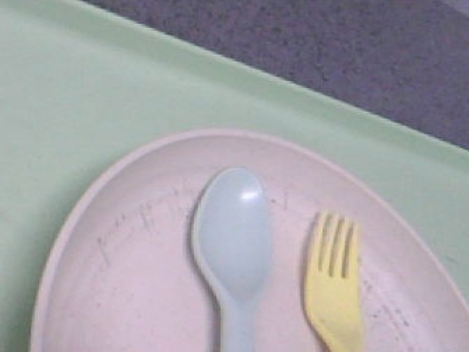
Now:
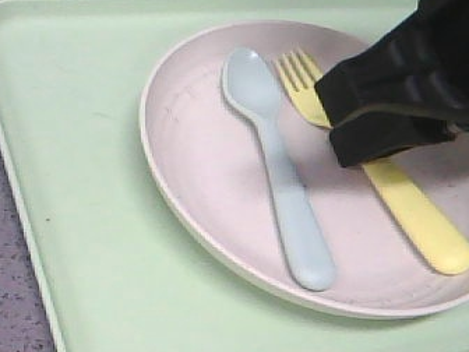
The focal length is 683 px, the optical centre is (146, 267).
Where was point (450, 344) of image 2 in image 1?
out of view
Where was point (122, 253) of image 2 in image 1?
out of view
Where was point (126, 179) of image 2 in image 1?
out of view
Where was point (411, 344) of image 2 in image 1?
out of view
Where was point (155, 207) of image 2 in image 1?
out of view
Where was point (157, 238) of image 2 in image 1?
out of view
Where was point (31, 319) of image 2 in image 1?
out of view
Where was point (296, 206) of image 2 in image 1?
out of view
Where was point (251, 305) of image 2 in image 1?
out of view
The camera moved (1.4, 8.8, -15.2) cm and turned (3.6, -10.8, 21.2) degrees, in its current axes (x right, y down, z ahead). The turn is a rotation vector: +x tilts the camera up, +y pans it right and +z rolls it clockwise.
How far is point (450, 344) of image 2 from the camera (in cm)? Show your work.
Same point in image 1: out of view, so can't triangulate
Depth ≈ 32.4 cm
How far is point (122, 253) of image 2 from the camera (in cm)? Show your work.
Same point in image 1: out of view, so can't triangulate
Depth ≈ 31.9 cm
